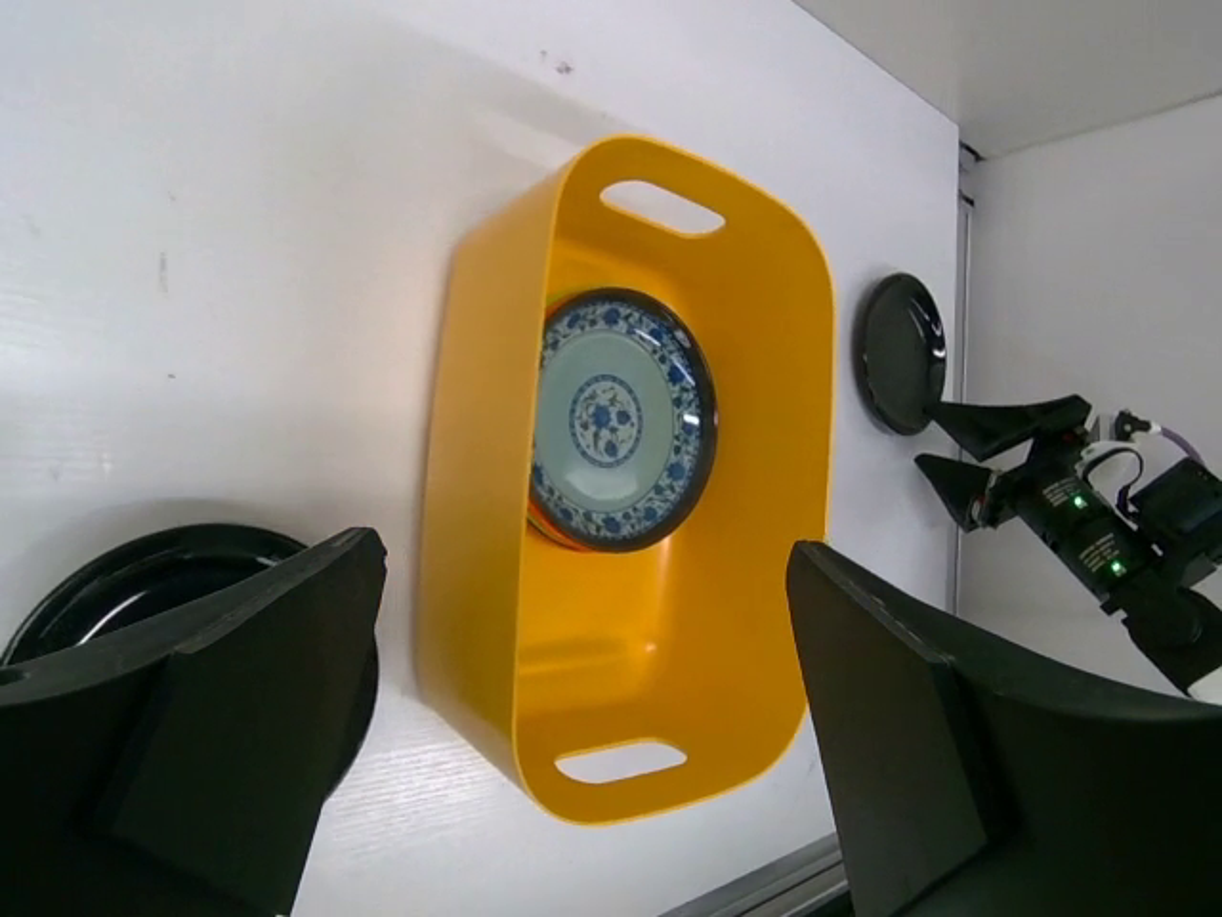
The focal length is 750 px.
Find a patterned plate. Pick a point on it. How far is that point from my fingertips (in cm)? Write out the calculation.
Where the fingertips would meet: pixel (580, 549), depth ≈ 14.9 cm
Patterned plate: pixel (625, 425), depth ≈ 44.8 cm
Forward = object depth - fingertip depth = 44.8 - 14.9 = 29.9 cm
Right of the fingertips ≈ 1.5 cm
Down from the fingertips ≈ -4.1 cm
Straight-line distance = √(forward² + right² + down²) = √(29.9² + 1.5² + (-4.1)²) = 30.2 cm
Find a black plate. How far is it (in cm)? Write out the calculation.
Pixel: (902, 339)
Opposite edges: (900, 274), (900, 432)
Size in pixels = 432 - 274 = 158 px
Real size ≈ 14.4 cm
Distance = focal length × real size / size in pixels = 750 × 14.4 / 158 = 68.4 cm
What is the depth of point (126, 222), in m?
0.307
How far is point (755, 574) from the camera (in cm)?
46.6
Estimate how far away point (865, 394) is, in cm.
67.2
